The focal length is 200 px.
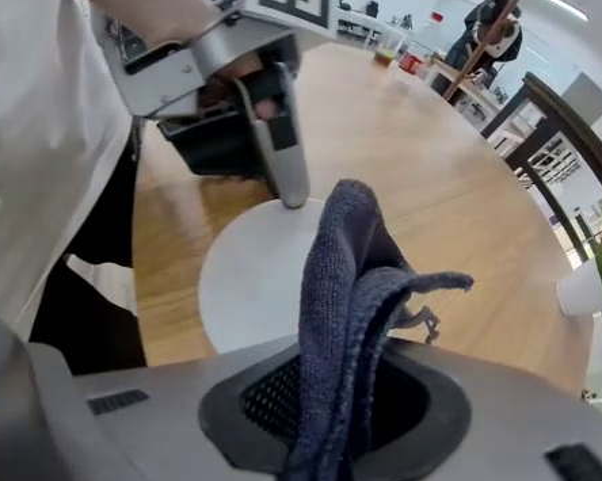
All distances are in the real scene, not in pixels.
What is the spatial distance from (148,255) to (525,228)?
573 mm

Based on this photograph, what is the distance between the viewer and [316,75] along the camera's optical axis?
352 millimetres

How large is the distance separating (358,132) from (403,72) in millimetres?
429

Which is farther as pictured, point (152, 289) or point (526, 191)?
point (526, 191)

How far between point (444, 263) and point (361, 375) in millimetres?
179

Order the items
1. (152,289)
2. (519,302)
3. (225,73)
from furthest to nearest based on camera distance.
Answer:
(519,302), (152,289), (225,73)

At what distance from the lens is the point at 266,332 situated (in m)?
0.139

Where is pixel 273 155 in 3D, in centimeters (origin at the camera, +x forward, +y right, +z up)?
(13.8, -2.0, 5.9)

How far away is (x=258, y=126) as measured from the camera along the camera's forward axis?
0.124 metres

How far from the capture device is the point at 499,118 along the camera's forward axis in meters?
0.440

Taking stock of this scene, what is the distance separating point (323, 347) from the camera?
0.240ft

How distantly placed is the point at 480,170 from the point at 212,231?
0.486 m

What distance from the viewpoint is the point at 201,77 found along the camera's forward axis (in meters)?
0.099

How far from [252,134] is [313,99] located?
231 millimetres

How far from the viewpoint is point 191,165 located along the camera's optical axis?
6.41 inches

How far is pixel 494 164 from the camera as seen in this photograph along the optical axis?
0.351 metres

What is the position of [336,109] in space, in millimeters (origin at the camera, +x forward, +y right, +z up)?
(295, 52, 214)

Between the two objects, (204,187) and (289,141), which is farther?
(204,187)

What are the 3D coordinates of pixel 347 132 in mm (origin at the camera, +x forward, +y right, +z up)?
(269, 64, 157)

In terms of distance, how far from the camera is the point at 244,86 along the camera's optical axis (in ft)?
0.373

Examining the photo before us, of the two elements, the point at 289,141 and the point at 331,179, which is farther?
the point at 331,179

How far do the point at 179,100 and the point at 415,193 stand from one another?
0.849 feet

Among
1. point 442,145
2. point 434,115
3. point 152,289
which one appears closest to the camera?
point 152,289
